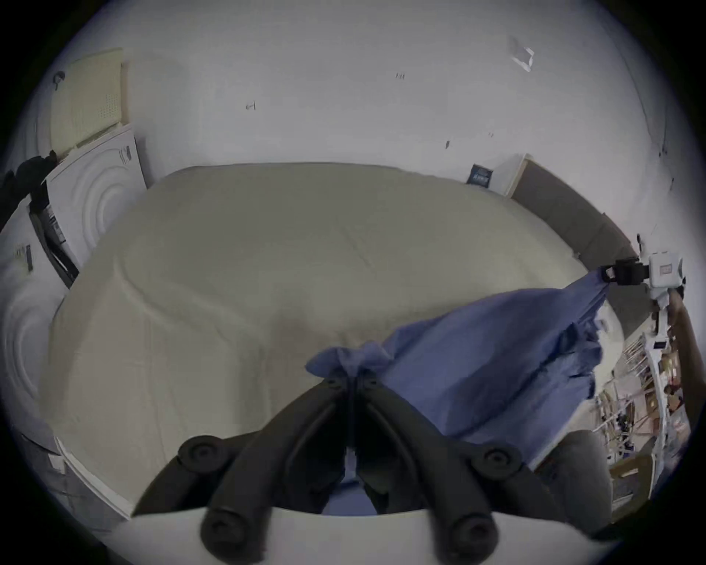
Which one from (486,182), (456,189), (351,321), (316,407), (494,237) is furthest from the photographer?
(486,182)

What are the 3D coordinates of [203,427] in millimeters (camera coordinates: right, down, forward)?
(-181, 175, 168)

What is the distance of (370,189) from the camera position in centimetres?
65.7

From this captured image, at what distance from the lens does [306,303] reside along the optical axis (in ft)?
1.03

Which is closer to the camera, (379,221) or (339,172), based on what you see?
(379,221)

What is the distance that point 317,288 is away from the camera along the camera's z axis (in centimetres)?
33.7

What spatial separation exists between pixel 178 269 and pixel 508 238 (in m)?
0.95

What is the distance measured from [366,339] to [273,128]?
0.96m

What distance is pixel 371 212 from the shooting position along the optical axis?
54.1cm

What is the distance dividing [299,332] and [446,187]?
3.076 feet

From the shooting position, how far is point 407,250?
443 millimetres

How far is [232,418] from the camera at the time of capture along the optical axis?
18.7 centimetres

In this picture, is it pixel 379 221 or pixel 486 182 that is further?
pixel 486 182

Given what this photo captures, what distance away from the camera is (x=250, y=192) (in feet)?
1.78

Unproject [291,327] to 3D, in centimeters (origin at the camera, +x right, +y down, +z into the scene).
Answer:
(-8.8, 6.2, 28.4)

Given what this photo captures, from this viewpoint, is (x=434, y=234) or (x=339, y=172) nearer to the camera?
(x=434, y=234)

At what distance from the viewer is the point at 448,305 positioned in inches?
14.03

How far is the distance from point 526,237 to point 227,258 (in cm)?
102.4

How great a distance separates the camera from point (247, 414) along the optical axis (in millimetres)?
196

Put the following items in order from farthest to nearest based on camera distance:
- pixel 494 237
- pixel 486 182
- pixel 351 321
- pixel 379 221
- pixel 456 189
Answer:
pixel 486 182
pixel 456 189
pixel 494 237
pixel 379 221
pixel 351 321

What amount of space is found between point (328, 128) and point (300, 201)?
53.1 cm

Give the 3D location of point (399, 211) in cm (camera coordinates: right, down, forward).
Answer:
(13.2, -20.7, 57.2)

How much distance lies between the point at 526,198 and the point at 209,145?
5.828 ft
